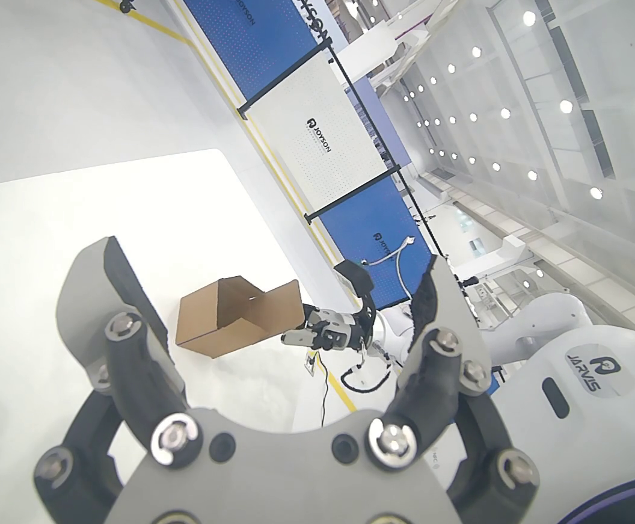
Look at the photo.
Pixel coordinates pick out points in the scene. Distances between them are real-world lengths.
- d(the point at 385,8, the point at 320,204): 4.8 m.
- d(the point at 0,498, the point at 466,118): 7.7 m.
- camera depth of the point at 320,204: 3.4 m.
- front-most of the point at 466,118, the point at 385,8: The point at 385,8.
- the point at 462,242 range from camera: 6.1 m.
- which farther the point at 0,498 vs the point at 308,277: The point at 308,277.
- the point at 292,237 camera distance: 2.8 m.
